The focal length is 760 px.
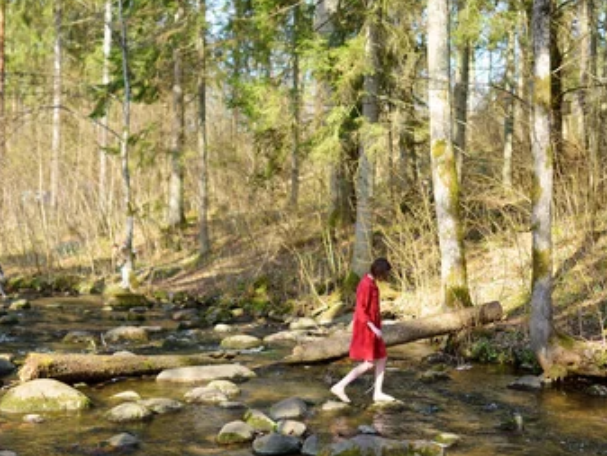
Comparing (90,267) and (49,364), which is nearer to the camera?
(49,364)

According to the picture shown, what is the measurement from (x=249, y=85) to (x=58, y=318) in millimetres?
6431

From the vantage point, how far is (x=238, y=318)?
53.1 feet

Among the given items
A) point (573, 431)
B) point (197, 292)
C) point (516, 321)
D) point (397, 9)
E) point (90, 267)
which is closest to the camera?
point (573, 431)

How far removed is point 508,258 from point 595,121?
6406mm

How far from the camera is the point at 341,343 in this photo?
1045cm

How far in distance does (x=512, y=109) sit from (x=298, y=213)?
6.04m

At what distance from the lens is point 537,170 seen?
957 centimetres

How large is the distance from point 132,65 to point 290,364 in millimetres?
13438

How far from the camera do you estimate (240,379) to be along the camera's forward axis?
33.2 ft

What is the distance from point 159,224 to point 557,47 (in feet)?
52.0

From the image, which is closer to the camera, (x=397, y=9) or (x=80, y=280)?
(x=397, y=9)

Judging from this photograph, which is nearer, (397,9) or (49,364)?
(49,364)

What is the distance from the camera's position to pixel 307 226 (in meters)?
19.8

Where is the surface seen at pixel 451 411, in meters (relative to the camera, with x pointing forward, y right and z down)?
(8.40, 1.59, 1.99)

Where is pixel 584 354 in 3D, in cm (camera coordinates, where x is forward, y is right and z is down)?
(948, 338, 152)

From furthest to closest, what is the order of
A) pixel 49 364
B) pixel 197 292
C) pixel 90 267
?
1. pixel 90 267
2. pixel 197 292
3. pixel 49 364

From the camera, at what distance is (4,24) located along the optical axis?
2903 cm

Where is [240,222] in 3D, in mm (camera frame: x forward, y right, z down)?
(22360, -1873, -159)

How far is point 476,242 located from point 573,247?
3.00 meters

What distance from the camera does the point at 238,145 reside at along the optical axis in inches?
965

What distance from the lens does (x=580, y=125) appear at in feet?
58.1

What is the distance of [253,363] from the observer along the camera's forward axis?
36.2 feet
